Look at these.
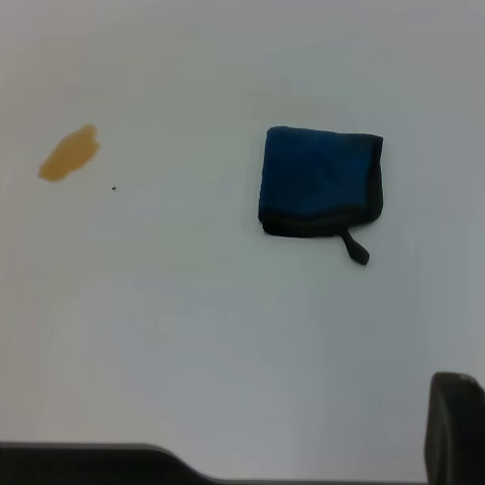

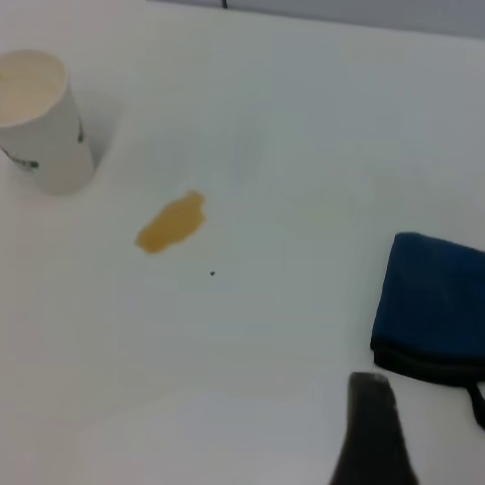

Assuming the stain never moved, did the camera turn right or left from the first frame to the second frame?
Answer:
Left.
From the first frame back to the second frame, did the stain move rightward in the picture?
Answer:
Yes.
